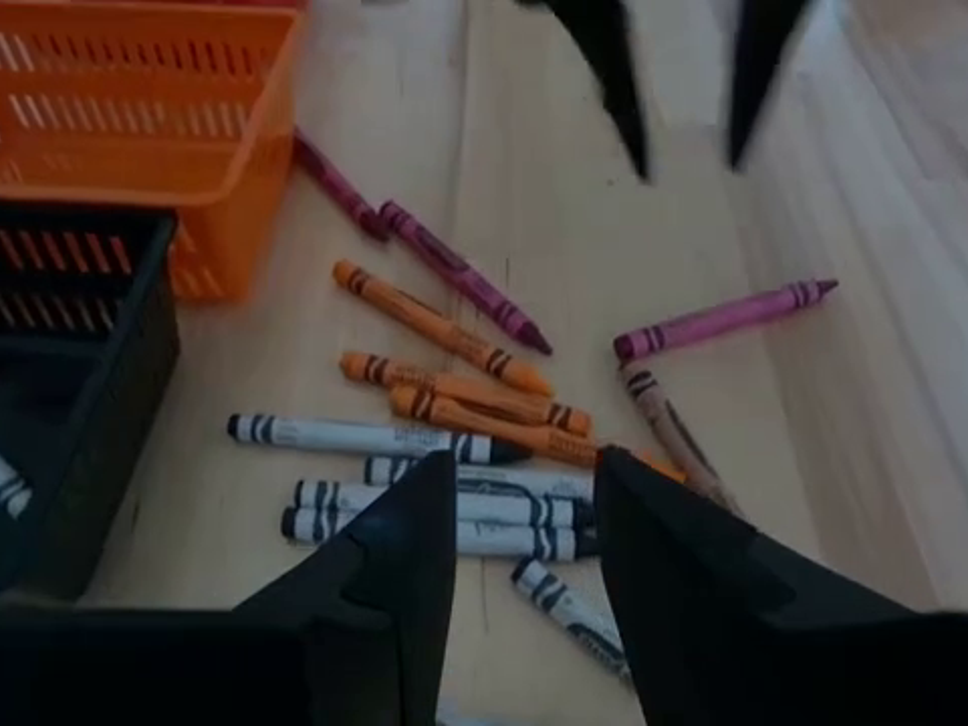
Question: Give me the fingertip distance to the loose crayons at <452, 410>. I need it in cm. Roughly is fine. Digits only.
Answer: 9

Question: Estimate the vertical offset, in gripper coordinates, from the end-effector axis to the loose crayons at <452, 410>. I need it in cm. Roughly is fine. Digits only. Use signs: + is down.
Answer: 3

